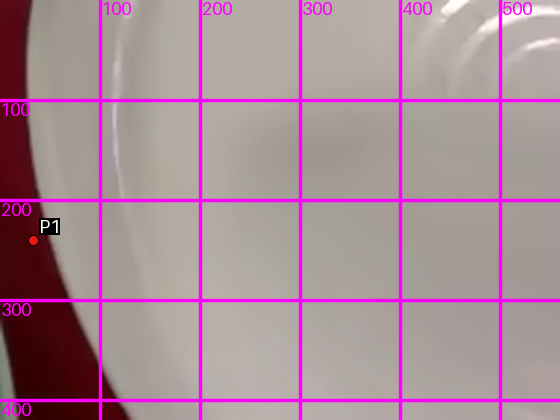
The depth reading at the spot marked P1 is 0.137 meters.
